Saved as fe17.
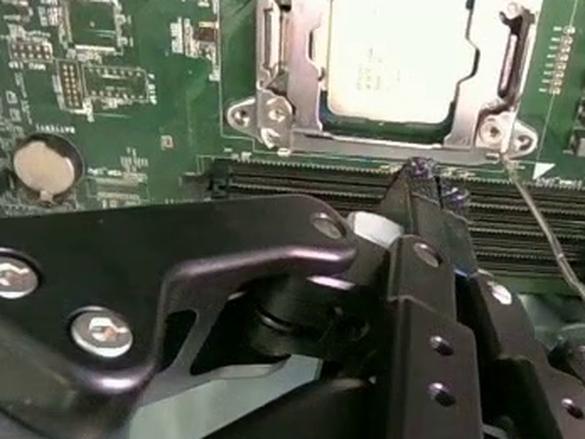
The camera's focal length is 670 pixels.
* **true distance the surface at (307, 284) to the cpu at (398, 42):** 11.6 centimetres
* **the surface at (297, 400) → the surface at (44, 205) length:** 19.4 centimetres
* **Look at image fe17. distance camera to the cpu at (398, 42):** 19.9 centimetres
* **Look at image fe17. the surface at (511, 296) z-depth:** 12.1 centimetres
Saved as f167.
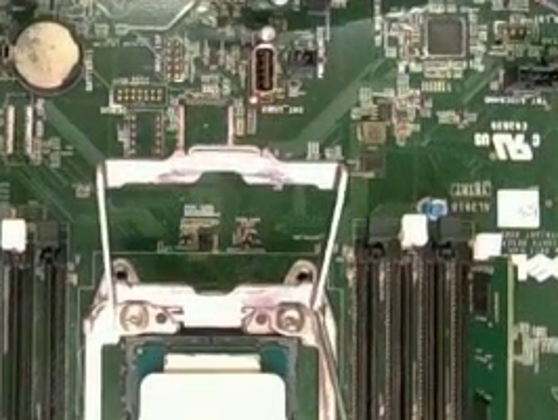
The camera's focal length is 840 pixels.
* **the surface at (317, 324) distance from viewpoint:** 25.0 centimetres
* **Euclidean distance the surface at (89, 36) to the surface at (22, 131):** 3.6 centimetres
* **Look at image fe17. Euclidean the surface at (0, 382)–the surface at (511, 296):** 8.7 centimetres
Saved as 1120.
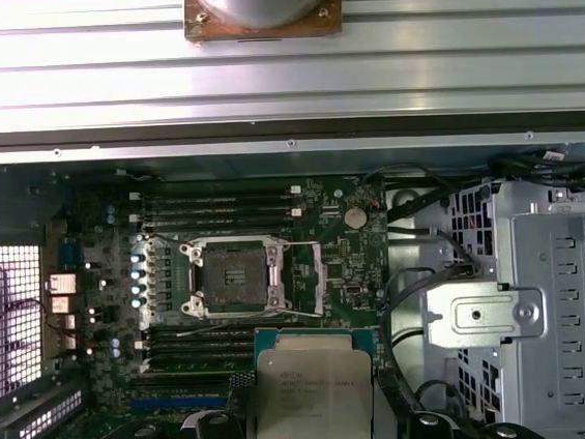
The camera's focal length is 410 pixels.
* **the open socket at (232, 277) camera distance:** 38.1 centimetres
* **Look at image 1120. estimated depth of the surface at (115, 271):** 38.4 centimetres
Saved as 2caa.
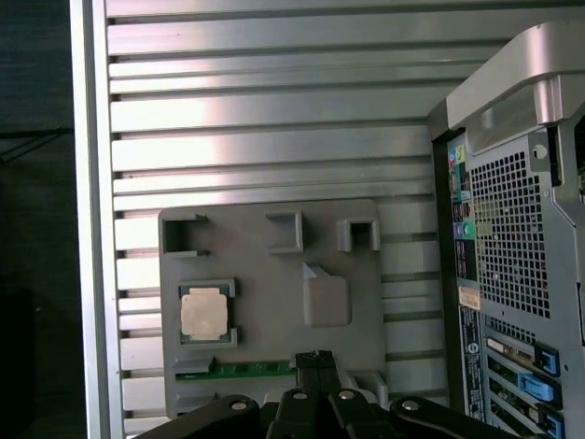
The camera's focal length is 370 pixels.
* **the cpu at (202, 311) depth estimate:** 34.8 centimetres
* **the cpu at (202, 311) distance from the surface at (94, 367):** 13.1 centimetres
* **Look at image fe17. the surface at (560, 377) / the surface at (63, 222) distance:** 7.2 centimetres
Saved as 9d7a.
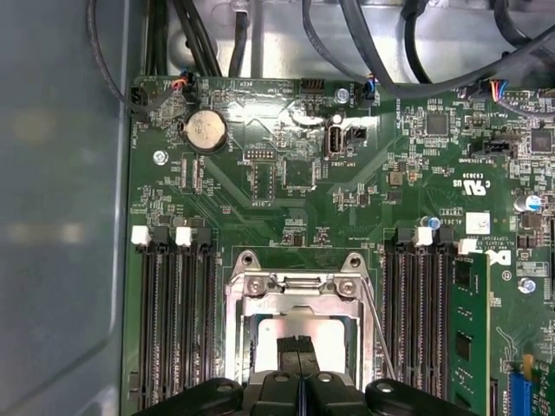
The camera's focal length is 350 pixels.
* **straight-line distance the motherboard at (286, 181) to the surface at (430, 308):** 9.9 centimetres
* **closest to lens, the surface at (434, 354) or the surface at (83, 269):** the surface at (83, 269)
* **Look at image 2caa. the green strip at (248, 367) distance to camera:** 35.0 centimetres
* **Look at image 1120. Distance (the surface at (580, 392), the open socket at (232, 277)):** 28.8 centimetres
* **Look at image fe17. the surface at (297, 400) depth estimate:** 8.1 centimetres
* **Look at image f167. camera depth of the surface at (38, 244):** 23.3 centimetres
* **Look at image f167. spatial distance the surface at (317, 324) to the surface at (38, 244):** 8.5 centimetres
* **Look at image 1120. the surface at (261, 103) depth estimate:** 41.4 centimetres
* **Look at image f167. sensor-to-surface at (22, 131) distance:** 24.6 centimetres
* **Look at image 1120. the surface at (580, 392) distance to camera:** 29.5 centimetres
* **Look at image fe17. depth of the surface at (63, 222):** 8.7 centimetres
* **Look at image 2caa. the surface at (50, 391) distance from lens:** 117.6 centimetres
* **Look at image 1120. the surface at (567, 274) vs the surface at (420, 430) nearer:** the surface at (420, 430)
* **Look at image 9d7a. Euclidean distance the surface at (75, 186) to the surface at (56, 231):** 2.1 centimetres
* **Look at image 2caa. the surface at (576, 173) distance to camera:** 22.4 centimetres
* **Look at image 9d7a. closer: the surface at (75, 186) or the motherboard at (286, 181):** the surface at (75, 186)
